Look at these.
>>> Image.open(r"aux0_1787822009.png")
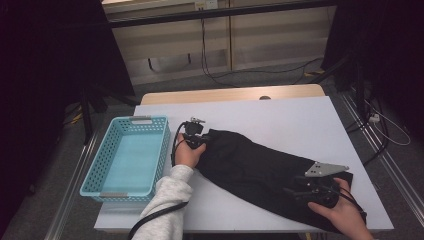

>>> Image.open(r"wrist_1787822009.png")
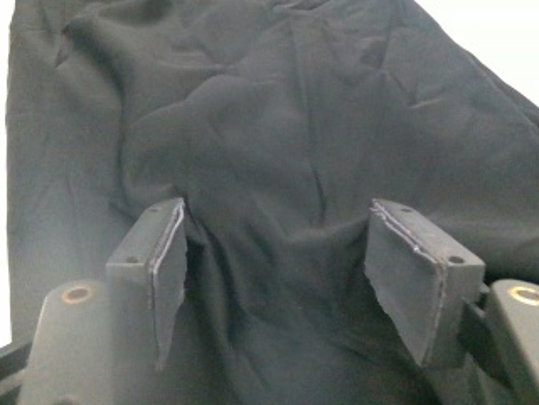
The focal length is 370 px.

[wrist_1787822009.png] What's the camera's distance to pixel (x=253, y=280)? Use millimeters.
118
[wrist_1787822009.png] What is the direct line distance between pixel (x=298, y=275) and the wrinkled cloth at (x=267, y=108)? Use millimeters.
81
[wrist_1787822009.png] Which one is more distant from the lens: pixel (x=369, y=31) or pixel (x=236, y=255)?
pixel (x=369, y=31)
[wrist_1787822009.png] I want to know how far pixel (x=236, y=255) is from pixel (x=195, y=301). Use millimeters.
20
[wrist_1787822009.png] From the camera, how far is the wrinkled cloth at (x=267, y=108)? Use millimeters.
163
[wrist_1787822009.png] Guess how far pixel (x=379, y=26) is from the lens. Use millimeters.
185
